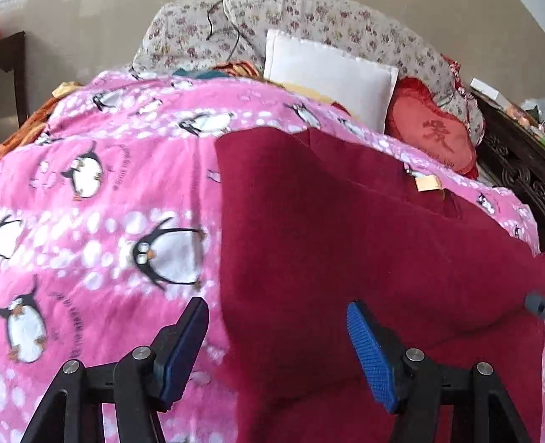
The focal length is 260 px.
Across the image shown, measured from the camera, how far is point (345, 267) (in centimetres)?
15.1

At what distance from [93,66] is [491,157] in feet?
6.349

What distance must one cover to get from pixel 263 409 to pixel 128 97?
0.396m

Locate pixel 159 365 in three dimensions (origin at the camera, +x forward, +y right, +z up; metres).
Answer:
(0.066, -0.036, -0.044)

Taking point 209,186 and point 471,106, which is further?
point 471,106

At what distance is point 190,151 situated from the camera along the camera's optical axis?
0.186 metres

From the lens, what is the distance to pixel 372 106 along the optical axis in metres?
0.642

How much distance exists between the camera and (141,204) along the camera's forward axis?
162 millimetres

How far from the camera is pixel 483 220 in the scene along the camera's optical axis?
244mm

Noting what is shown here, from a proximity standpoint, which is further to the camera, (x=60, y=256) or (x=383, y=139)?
(x=383, y=139)

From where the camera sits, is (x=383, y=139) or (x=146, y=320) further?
(x=383, y=139)

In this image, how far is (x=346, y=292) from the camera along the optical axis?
14.7 centimetres

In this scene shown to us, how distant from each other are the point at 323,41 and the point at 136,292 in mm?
816

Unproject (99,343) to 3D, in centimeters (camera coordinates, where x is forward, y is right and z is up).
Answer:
(10.9, -9.8, -6.6)

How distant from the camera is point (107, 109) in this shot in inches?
11.25

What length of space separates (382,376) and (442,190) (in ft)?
0.792

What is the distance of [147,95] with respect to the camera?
0.986 feet

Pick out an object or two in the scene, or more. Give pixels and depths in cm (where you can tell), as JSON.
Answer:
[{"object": "tan neck tag", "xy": [427, 183], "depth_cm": 23.8}, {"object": "red heart cushion", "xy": [431, 130], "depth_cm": 67.6}, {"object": "floral bolster", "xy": [323, 17]}, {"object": "dark red garment", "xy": [343, 241]}, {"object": "white pillow", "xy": [326, 76], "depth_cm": 60.2}, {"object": "pink penguin blanket", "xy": [92, 241], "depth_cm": 15.0}]
